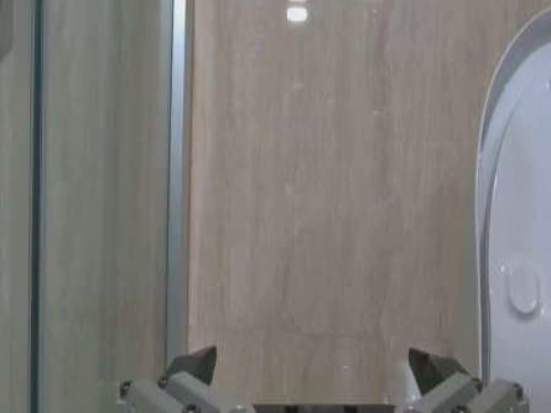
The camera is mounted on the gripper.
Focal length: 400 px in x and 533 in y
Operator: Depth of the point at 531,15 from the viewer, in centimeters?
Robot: 76.5 centimeters.
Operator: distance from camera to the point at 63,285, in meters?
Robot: Its depth is about 0.433 meters.
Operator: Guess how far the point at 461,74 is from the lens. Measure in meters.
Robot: Approximately 0.765 meters.
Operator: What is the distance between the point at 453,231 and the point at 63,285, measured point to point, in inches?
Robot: Looks like 25.4 inches.
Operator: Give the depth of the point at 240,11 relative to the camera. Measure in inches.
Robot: It's 31.6 inches away.
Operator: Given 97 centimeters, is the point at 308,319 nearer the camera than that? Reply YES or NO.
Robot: YES.
